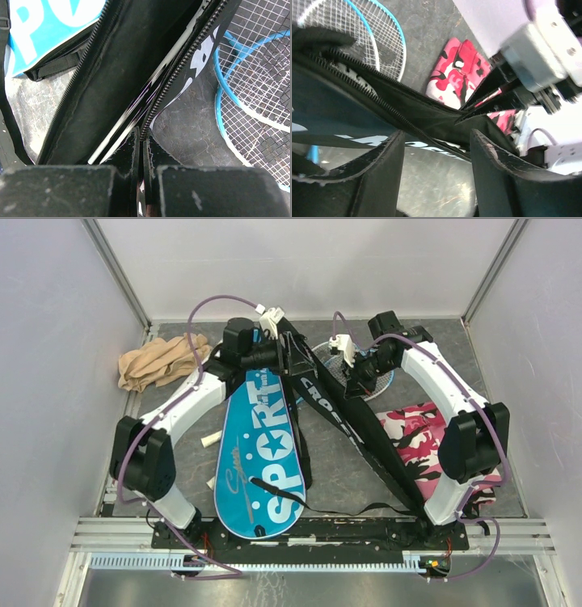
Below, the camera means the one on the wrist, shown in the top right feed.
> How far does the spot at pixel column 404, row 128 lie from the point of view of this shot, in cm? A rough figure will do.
about 16 cm
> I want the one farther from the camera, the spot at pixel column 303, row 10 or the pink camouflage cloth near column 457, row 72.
the pink camouflage cloth near column 457, row 72
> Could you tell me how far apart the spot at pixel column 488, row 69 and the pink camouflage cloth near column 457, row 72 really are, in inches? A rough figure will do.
about 5 in
